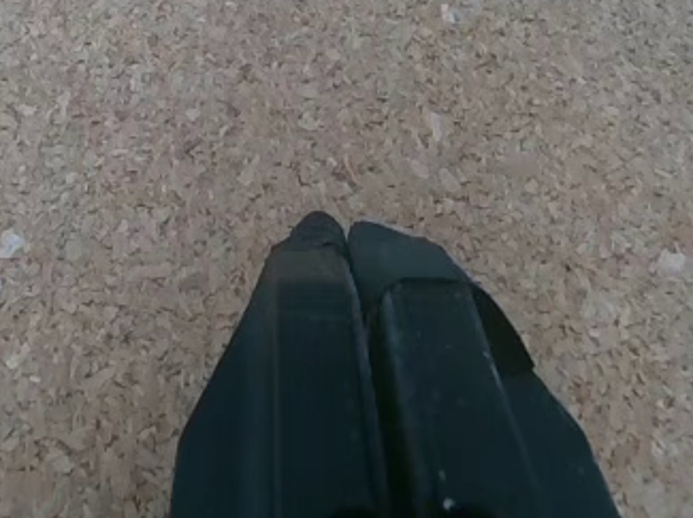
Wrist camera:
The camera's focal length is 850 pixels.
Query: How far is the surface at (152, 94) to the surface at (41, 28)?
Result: around 0.025 m
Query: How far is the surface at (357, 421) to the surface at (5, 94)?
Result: around 0.084 m
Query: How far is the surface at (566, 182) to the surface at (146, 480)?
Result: around 0.066 m
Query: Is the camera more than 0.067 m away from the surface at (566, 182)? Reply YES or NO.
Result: YES
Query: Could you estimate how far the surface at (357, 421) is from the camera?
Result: around 0.066 m
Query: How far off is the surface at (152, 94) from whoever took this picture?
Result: around 0.122 m
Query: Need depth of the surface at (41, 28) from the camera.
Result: around 0.129 m
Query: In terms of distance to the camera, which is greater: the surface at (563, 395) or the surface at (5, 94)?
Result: the surface at (5, 94)
